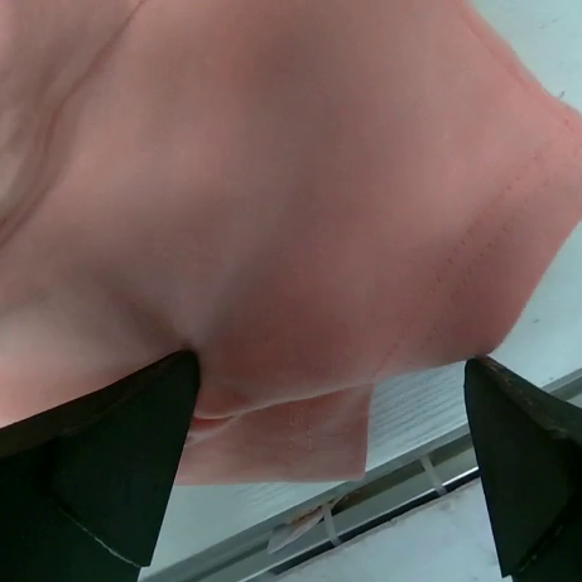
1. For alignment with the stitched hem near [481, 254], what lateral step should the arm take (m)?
right 0.045
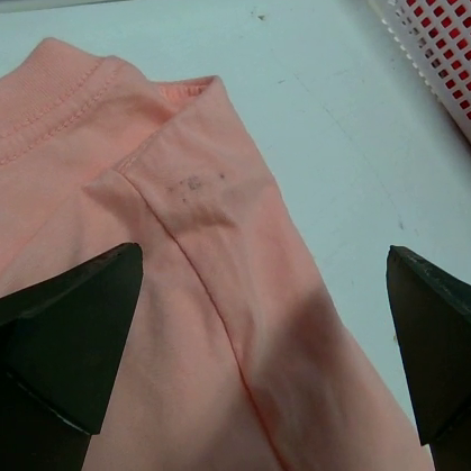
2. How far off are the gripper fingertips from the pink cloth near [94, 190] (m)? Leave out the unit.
0.064
